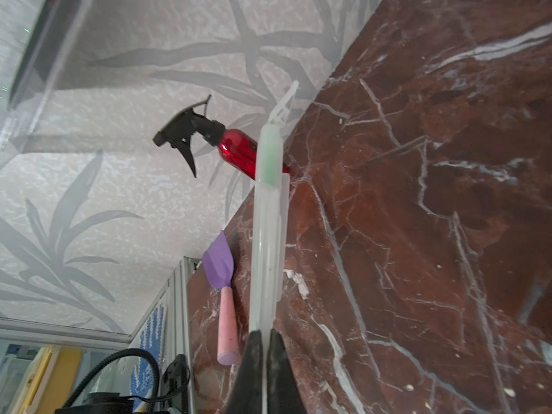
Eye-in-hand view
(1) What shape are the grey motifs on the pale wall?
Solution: Long, pointed leaves
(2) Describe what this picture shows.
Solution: A dark gripper points at a long whitish translucent object on a reddish-brown marbled surface, with a red spray bottle and a purple and pink spatula nearby against a patterned wall.
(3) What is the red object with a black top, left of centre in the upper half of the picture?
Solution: A spray bottle
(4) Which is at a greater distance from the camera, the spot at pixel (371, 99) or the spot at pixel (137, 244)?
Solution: That's the spot at pixel (137, 244).
